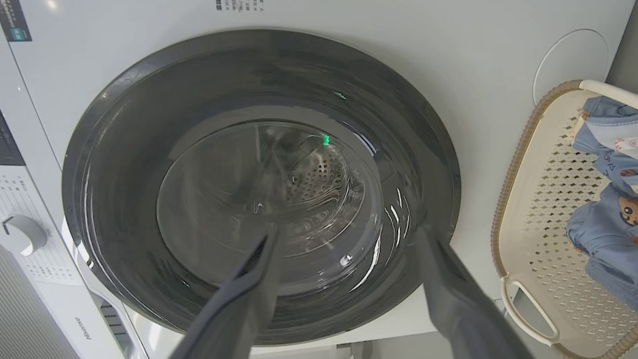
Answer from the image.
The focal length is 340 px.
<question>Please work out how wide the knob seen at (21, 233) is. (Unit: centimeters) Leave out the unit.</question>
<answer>5.1</answer>
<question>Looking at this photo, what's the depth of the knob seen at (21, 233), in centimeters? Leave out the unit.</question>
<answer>38.5</answer>
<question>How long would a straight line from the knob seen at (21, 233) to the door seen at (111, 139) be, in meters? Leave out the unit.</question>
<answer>0.204</answer>
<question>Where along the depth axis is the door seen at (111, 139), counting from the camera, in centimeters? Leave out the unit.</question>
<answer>31.5</answer>
